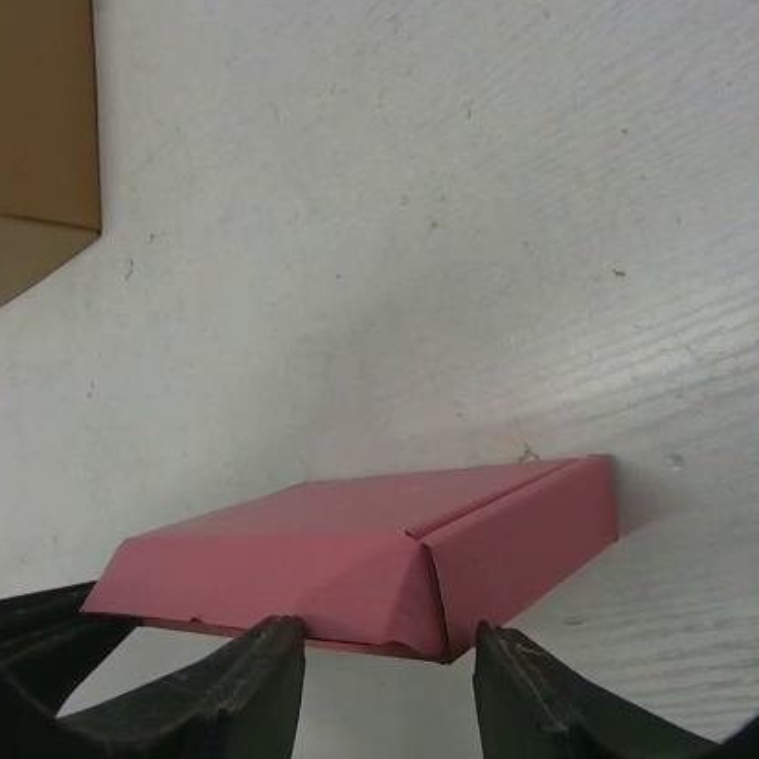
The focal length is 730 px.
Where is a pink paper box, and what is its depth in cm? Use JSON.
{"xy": [388, 563], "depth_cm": 13.9}
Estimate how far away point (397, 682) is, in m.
0.25
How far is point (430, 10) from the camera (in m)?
0.25
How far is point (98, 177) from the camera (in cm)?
41.3
